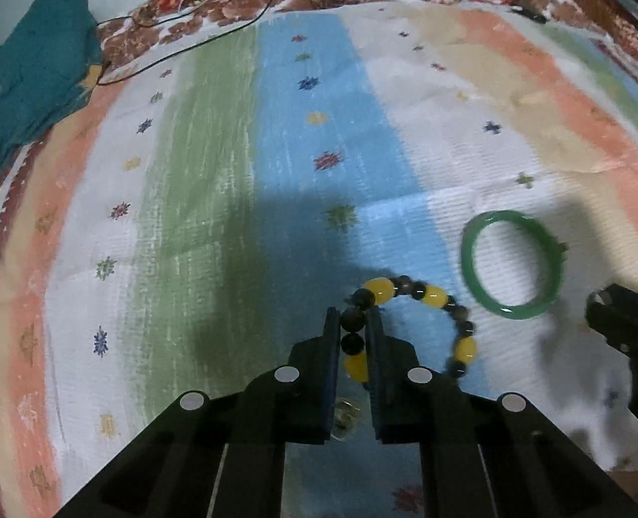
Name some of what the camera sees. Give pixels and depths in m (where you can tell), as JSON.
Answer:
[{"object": "bead bracelet", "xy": [425, 293]}, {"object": "striped cloth", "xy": [198, 165], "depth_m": 0.238}]

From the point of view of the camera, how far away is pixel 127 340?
0.174m

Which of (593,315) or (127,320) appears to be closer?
(593,315)

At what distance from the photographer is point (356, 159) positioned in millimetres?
217

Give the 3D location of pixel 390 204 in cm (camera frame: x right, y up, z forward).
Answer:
(4.7, 3.6, 19.6)

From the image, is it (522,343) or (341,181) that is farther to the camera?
(341,181)

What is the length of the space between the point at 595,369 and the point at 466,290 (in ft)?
0.363

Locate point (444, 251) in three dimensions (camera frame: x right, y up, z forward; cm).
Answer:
(7.7, 0.4, 17.6)

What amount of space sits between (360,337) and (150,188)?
220mm

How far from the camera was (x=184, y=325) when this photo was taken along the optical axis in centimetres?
17.7

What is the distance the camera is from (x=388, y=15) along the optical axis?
13.70 inches

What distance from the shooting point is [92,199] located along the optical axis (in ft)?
0.787

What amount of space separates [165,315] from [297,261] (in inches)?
3.75

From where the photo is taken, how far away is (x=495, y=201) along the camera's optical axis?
185 mm

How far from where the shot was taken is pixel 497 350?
0.481ft

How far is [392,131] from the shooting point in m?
0.226

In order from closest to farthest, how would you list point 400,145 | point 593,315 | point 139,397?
point 593,315 → point 139,397 → point 400,145

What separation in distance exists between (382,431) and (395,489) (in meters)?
0.102
